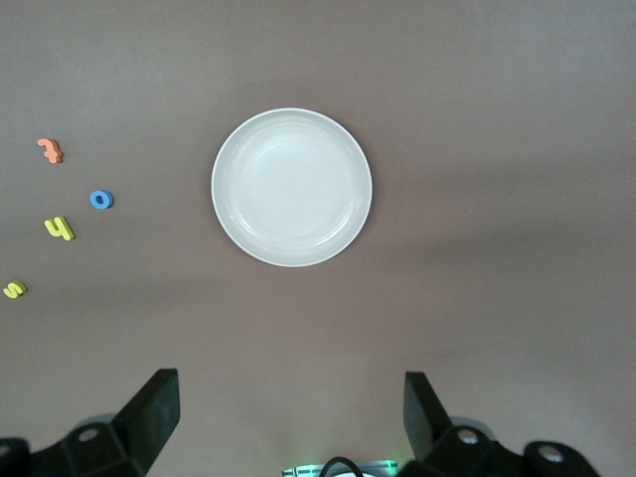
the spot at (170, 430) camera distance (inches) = 5
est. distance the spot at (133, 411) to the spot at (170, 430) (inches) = 1
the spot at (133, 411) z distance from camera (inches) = 5
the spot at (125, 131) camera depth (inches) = 19
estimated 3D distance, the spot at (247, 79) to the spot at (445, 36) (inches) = 9
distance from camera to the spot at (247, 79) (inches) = 18
